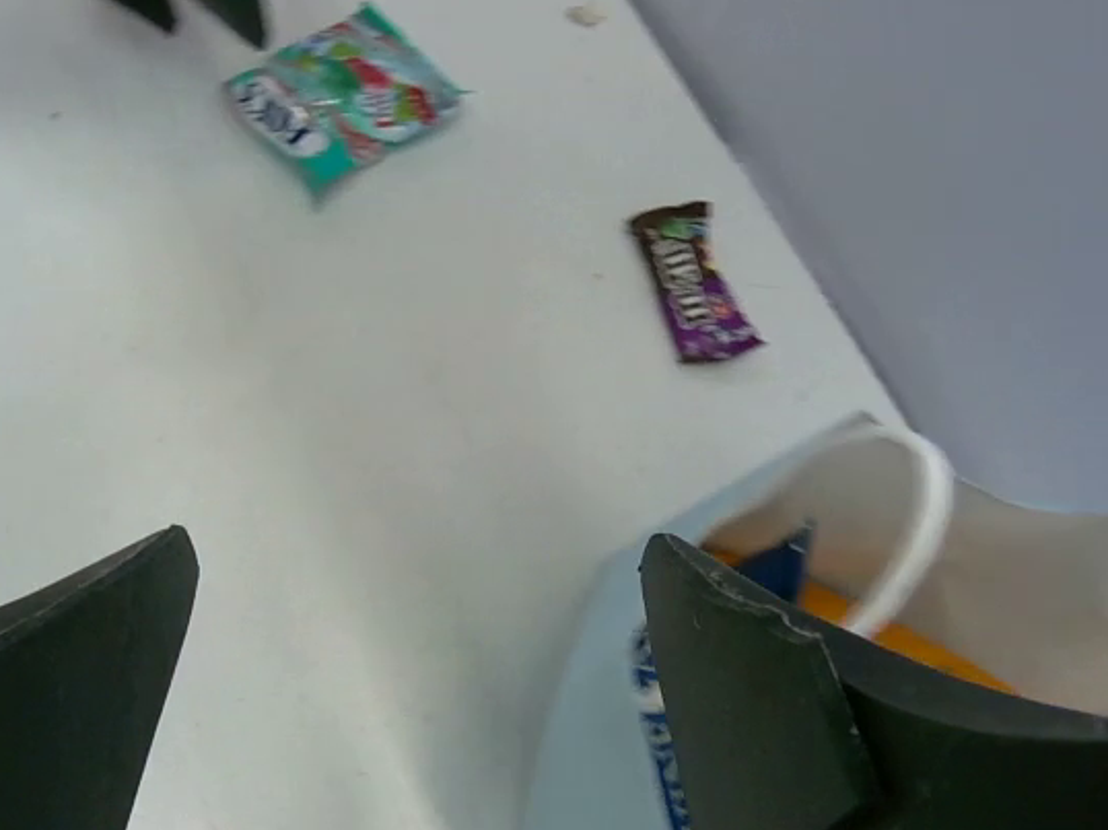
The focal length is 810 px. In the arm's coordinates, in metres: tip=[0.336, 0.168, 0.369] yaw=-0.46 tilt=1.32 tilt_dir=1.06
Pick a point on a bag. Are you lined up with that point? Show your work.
Bag: pixel (993, 579)
Where the gripper would land if it went straight down: (325, 737)
Offset right in the image ≈ 0.262 m
Offset up in the image ≈ 0.048 m
Image right, in the arm's axes = (cos(yaw), sin(yaw)) = (cos(-0.46), sin(-0.46)) = (0.896, -0.444)
Image up, in the arm's axes = (-sin(yaw), cos(yaw)) = (0.444, 0.896)
Move = offset right × image right + offset up × image up = 0.262 × (0.896, -0.444) + 0.048 × (0.444, 0.896) = (0.256, -0.073) m
New position = tip + move = (0.336, 0.168) + (0.256, -0.073) = (0.592, 0.095) m
Length of the move = √(0.256² + (-0.073)²) = 0.266 m
Lined up (within 0.02 m)? 0.266 ≥ 0.02, so no
